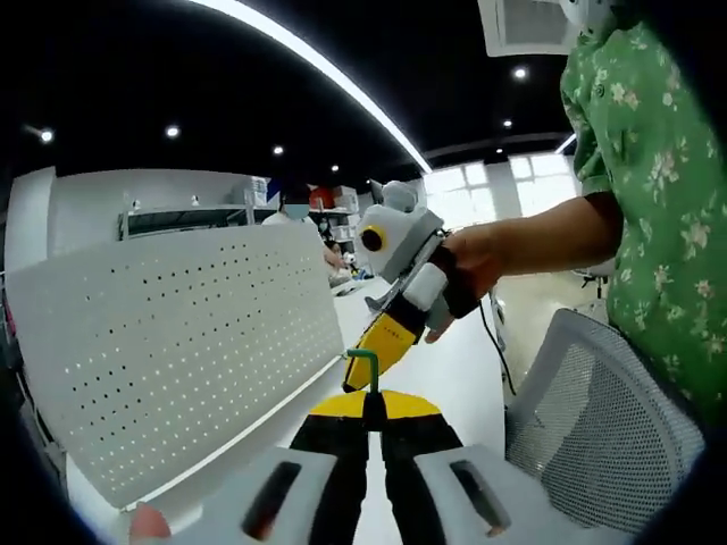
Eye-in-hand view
Question: Tell me the distance from the camera to the spot at pixel column 383, row 114.
Answer: About 2.38 m

Question: What's the spatial distance between the white perforated mounting plate at column 170, row 341 and the spot at pixel column 570, row 296?
Answer: About 3.80 m

Question: The white perforated mounting plate at column 170, row 341 further away than the spot at pixel column 406, row 290?
Answer: Yes

